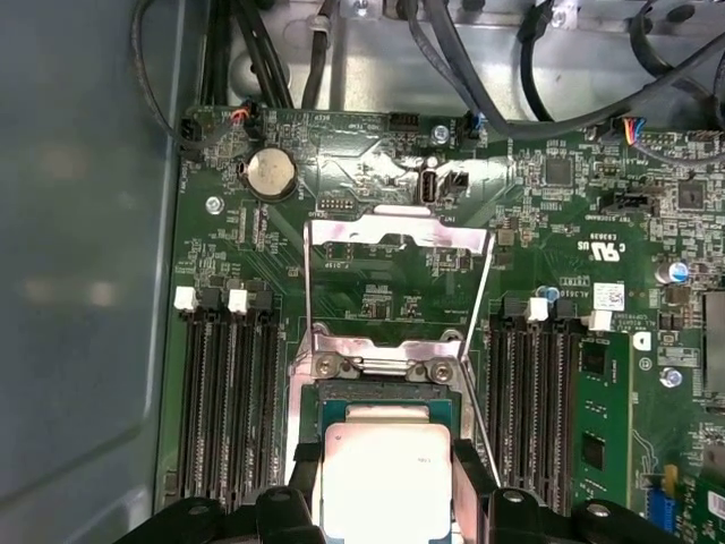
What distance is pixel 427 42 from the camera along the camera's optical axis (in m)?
0.14

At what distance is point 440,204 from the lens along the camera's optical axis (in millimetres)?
191

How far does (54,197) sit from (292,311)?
0.09 metres

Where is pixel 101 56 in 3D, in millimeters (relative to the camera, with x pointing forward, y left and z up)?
(136, 79, 67)

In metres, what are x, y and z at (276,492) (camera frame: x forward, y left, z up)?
(0.111, 0.021, -0.054)

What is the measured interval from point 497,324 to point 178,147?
15.0 cm

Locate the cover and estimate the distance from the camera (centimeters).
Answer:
(352, 232), 14.4 centimeters

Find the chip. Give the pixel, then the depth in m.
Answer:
[385,477], 0.147 m

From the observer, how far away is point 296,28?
0.21 m

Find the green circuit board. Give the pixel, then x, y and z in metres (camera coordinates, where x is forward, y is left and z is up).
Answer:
(374, 295), at (0.188, -0.006, -0.008)

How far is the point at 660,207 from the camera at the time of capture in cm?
19.2

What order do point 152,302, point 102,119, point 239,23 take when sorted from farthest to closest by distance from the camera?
1. point 239,23
2. point 152,302
3. point 102,119

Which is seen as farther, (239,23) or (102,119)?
(239,23)

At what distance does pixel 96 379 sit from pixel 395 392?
0.10 metres

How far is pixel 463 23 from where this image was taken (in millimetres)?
213

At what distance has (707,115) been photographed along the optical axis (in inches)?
7.78

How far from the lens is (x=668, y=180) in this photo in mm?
193

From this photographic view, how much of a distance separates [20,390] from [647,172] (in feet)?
0.77

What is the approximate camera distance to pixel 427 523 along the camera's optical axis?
0.15 metres

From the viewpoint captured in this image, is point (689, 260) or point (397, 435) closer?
point (397, 435)
